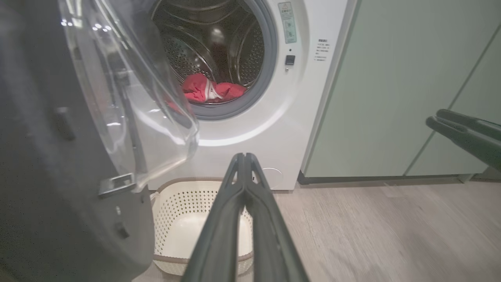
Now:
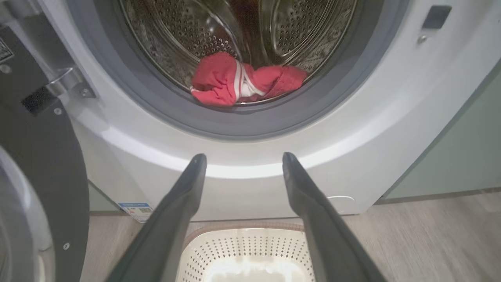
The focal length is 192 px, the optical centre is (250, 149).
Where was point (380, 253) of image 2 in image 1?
[303, 216]
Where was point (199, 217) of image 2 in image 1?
[175, 184]
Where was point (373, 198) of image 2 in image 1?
[295, 173]
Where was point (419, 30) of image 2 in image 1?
[284, 65]
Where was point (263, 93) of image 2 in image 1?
[221, 97]
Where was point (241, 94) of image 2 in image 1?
[208, 97]
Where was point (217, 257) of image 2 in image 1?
[184, 212]
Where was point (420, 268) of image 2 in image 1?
[330, 226]
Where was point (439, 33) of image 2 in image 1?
[293, 67]
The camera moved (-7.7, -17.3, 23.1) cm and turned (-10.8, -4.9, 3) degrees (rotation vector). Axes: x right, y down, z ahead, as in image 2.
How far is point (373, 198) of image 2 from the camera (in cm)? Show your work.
Same point in image 1: (295, 173)
Lens distortion: small
Corrected for the turn = (295, 173) rotated by (10.8, 4.9, -3) degrees = (313, 134)
Disparity in y = 134 - 198 = -64 px
Pixels from centre = 134 - 149 = -15 px
Depth = (focal length * move down - pixels from centre * move ahead) / disparity = (192 * (-17.3) - (-15) * 23.1) / (-64) = (-3321.6 - (-346.5)) / (-64) = -2975.1 / (-64) = 46.5 cm
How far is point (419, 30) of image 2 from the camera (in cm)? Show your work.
Same point in image 1: (284, 65)
Lens distortion: too large to triangulate
Depth by eye ≈ 20.4 cm
